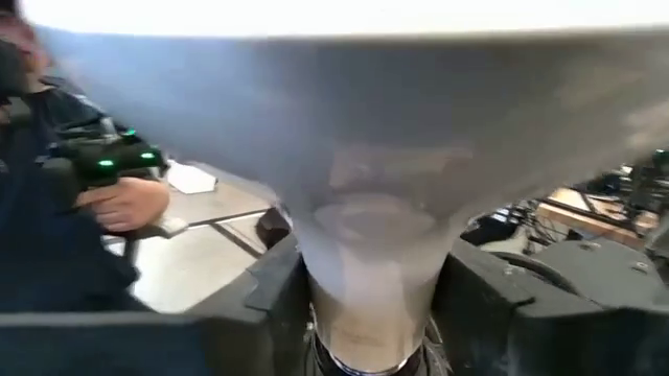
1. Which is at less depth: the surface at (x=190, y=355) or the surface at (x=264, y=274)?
surface at (x=190, y=355)
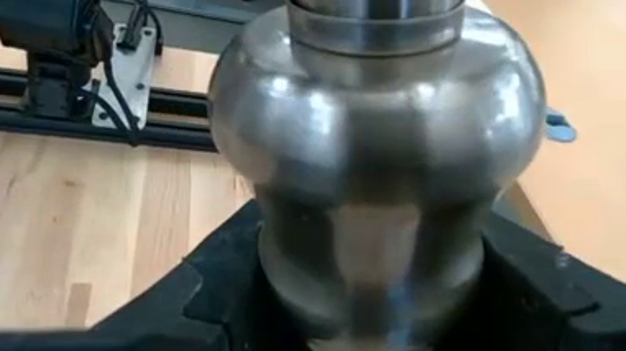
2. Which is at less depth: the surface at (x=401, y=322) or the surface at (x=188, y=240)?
surface at (x=401, y=322)
